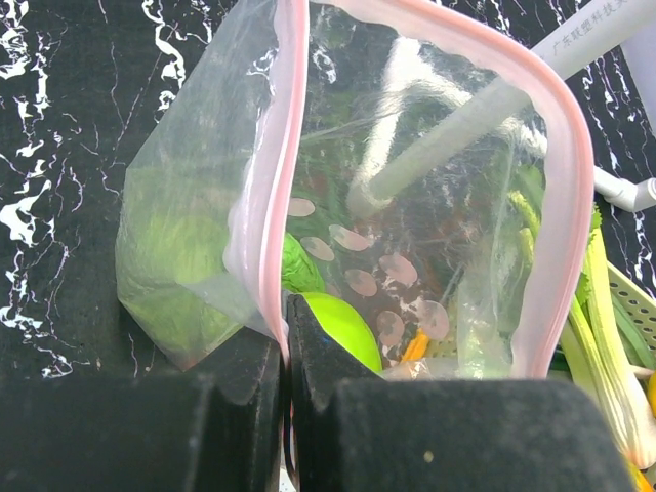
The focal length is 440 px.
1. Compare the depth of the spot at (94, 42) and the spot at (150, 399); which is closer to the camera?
The spot at (150, 399).
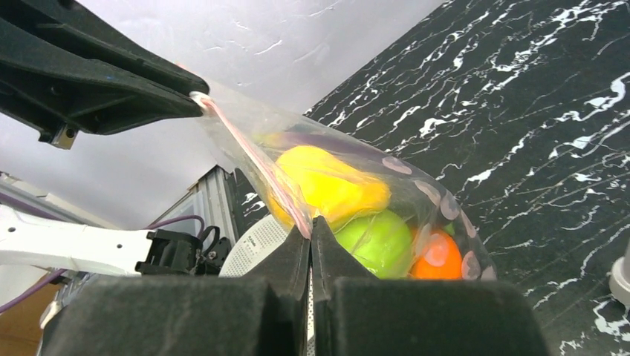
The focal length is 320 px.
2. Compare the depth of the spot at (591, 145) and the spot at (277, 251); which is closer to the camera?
The spot at (277, 251).
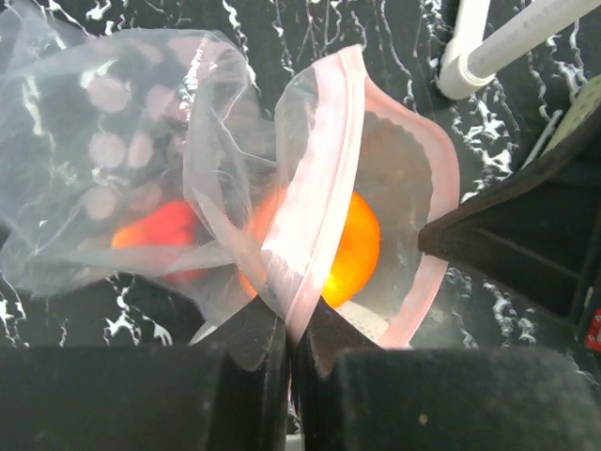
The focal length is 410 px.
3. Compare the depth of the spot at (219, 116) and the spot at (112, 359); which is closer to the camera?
The spot at (112, 359).
